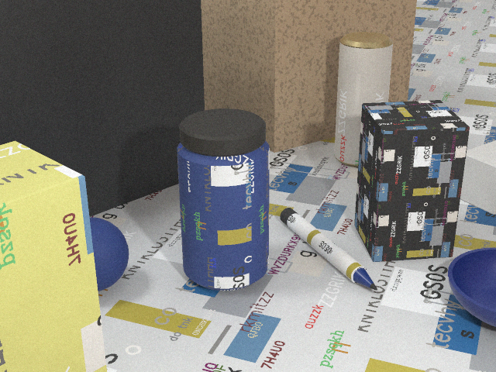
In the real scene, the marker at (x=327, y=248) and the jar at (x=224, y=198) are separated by 117 millimetres, point to point.
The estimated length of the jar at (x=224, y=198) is 138 millimetres.
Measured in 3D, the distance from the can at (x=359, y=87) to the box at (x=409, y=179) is 187 millimetres.
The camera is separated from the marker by 590 millimetres.
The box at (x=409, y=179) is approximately 89 millimetres in width.
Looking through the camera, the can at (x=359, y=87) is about 725 millimetres away.
